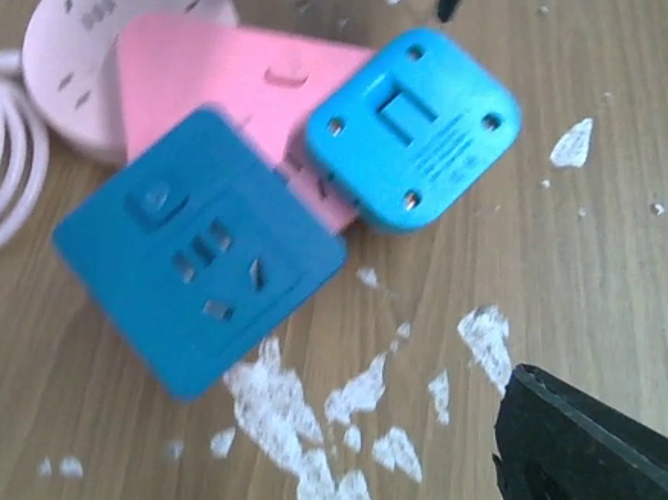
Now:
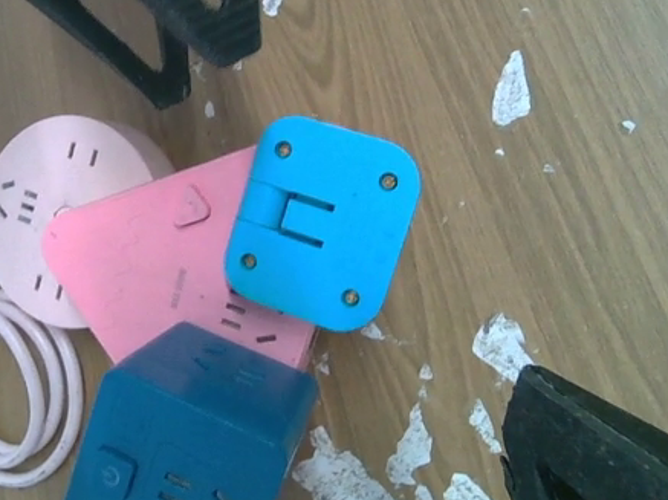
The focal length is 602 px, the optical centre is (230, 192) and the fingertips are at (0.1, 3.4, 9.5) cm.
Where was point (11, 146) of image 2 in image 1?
out of view
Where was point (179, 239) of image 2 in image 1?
[261, 89]
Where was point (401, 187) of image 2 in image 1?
[499, 131]
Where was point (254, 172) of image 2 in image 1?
[373, 61]
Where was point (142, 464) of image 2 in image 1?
[194, 202]
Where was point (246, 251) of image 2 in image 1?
[338, 115]
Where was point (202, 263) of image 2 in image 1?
[271, 120]
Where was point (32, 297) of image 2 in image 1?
[51, 93]
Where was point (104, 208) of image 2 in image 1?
[201, 33]
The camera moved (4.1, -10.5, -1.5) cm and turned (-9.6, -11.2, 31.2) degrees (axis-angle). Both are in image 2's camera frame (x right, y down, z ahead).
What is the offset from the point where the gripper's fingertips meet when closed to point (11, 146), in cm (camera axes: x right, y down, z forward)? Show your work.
Match in image 1: out of view, so can't triangulate
Depth by eye ≈ 29.4 cm
Right of the camera = (x - centre x) · depth / focal length = (11 - 230) · 29.4 / 602 = -10.7 cm
Down from the camera = (y - centre y) · depth / focal length = (146 - 192) · 29.4 / 602 = -2.2 cm
From the fingertips = (right, down, depth) - fingertips = (-10.7, -2.2, 29.4) - (0.1, 3.4, 9.5) = (-10.8, -5.6, 19.9) cm
If I closed now, would that point be between the fingertips? no
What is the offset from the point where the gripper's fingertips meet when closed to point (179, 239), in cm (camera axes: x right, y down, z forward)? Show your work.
Match in image 1: (261, 89)
Lens distortion: small
Without the rotation = (261, 89) rotated by (9.6, 11.2, -31.2) degrees = (289, -51)
Shift in y = -51 - 239 = -290 px
Pixels from centre = -51 - 192 = -243 px
Depth = (focal length · move down - pixels from centre · move ahead) / shift = (602 · (-10.5) - (-243) · (-1.5)) / (-290) = (-6321 - 364.5) / (-290) = -6685.5 / (-290) = 23.1 cm
Right of the camera = (x - centre x) · depth / focal length = (179 - 230) · 23.1 / 602 = -2.0 cm
Down from the camera = (y - centre y) · depth / focal length = (239 - 192) · 23.1 / 602 = 1.8 cm
From the fingertips = (right, down, depth) - fingertips = (-2.0, 1.8, 23.1) - (0.1, 3.4, 9.5) = (-2.1, -1.6, 13.6) cm
If I closed now, would that point be between the fingertips? no
